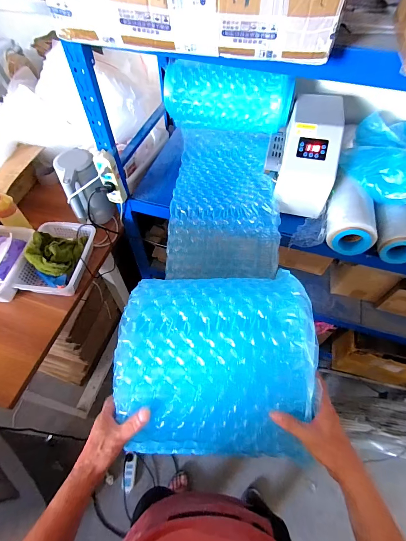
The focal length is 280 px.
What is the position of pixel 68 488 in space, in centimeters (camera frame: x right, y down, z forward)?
(-19.6, 31.9, 40.7)

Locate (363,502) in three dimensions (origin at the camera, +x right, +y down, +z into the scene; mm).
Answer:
(222, 322, 385)

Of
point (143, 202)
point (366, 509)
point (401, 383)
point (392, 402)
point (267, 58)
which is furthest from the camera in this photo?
point (401, 383)

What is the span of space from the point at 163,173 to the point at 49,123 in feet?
1.824

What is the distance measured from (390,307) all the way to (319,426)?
3.045 feet

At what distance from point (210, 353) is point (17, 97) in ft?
4.331

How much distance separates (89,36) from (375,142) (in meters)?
0.869

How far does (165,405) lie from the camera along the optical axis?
1.551 feet

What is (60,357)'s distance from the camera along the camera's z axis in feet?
4.042

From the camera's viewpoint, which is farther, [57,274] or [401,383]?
[401,383]

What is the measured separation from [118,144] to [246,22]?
82.8cm

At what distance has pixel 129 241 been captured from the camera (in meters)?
1.150

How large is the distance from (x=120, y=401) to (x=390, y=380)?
1237mm

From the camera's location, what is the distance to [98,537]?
1.151 metres

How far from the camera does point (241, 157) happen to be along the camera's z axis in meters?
0.975

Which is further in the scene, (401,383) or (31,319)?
(401,383)

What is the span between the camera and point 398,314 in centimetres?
115.2

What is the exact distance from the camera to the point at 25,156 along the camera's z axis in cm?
103.2

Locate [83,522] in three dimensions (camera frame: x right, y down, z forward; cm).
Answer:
(-50.1, 105.7, 116.5)

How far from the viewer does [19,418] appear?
1.374m

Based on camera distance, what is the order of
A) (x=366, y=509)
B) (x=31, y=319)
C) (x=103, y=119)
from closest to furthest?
(x=366, y=509) < (x=103, y=119) < (x=31, y=319)

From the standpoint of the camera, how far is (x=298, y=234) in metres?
0.848

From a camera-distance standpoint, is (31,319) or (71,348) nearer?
(31,319)
